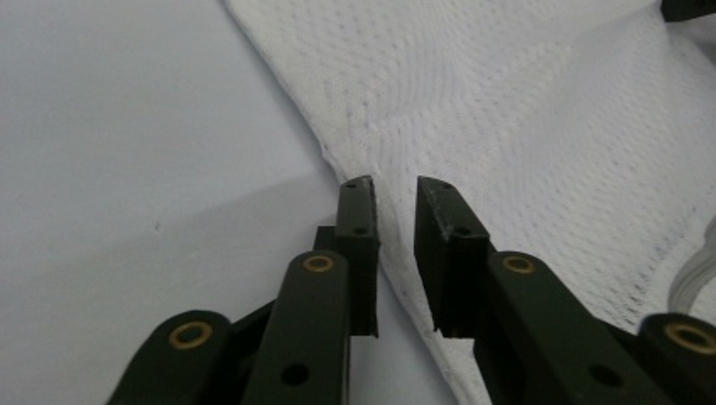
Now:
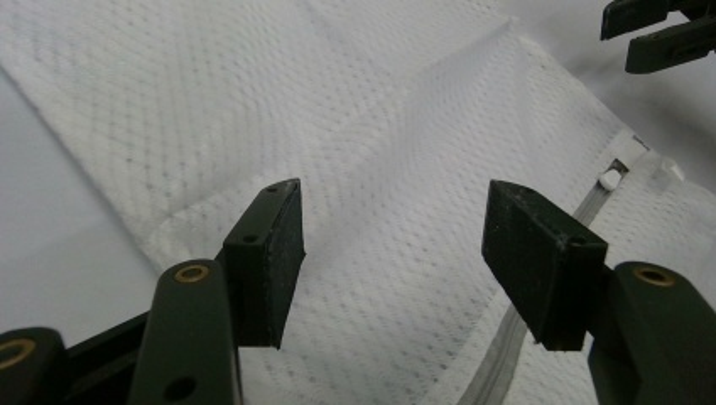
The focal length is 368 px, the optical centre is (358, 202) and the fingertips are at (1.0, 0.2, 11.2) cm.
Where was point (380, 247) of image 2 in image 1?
[538, 212]
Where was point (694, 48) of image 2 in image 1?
out of view
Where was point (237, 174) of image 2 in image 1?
[410, 103]
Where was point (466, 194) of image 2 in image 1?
[616, 169]
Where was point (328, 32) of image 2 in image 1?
out of view
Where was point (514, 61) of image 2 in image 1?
[659, 42]
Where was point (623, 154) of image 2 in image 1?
out of view
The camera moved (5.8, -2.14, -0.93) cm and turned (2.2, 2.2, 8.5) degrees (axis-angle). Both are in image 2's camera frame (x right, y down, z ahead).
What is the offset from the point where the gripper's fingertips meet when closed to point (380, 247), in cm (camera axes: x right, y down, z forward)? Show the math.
In image 1: (538, 212)
Lens distortion: small
With the camera's turn undone = (538, 212) rotated by (-2.2, -2.2, -8.5) degrees = (521, 201)
Disparity in x = 521 − 380 = 141 px
Pixels from centre = 521 − 358 = 163 px
Depth = (focal length × move right − pixels from centre × move ahead) ÷ disparity = (368 × 5.8 − 163 × (-0.93)) ÷ 141 = (2134.4 − (-151.59)) ÷ 141 = 2285.99 ÷ 141 = 16.2 cm
Right of the camera = (x − centre x) × depth ÷ focal length = (380 − 358) × 16.2 ÷ 368 = 1.0 cm
Down from the camera = (y − centre y) × depth ÷ focal length = (247 − 202) × 16.2 ÷ 368 = 2.0 cm
Offset = (right, down, depth) − fingertips = (1.0, 2.0, 16.2) − (1.0, 0.2, 11.2) = (0.0, 1.8, 5.0) cm
Between the fingers? no
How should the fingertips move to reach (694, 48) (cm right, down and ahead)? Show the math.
In image 1: out of view, so can't triangulate
Depth by eye ≈ 22.2 cm
Right of the camera ≈ 20.5 cm
Down from the camera ≈ -9.4 cm
Offset = (right, down, depth) − fingertips = (20.5, -9.4, 22.2) − (1.0, 0.2, 11.2) = (19.5, -9.6, 11.0) cm
Between the fingers? no
